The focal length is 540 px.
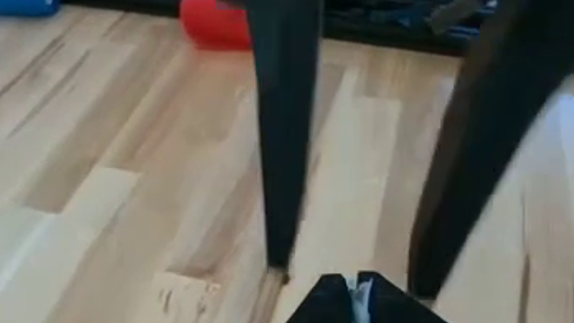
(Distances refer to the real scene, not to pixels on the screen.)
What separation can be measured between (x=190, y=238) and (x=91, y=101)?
0.634 feet

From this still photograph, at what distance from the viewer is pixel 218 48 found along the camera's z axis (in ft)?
1.795

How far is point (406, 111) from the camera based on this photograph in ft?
1.551

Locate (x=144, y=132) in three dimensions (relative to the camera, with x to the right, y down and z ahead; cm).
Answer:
(-12.0, -2.3, 45.2)

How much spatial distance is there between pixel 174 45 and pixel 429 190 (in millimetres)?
477

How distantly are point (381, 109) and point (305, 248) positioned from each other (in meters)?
0.169

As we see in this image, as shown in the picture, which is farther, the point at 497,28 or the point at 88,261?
the point at 88,261

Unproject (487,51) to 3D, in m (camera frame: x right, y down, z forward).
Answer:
(0.041, -0.022, 0.111)

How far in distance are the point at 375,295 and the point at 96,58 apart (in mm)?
508

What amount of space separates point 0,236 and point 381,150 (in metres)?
0.292

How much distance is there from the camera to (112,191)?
40.1 cm

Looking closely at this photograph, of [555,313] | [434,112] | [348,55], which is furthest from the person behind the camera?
[348,55]

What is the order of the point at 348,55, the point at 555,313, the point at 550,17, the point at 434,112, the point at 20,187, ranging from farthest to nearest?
the point at 348,55
the point at 434,112
the point at 20,187
the point at 555,313
the point at 550,17

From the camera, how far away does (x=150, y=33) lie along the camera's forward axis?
0.571 m

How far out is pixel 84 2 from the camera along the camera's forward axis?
61.5cm

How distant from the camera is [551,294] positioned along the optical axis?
33.2 centimetres

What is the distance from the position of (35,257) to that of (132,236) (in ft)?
0.215

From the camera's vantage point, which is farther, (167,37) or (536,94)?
(167,37)

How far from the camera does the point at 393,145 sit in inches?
17.29

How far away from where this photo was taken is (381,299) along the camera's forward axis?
3.40 inches

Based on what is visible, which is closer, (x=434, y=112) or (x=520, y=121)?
(x=520, y=121)

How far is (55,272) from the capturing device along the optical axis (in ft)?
1.136

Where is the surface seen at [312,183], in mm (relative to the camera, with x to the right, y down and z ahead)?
(19, 18, 407)
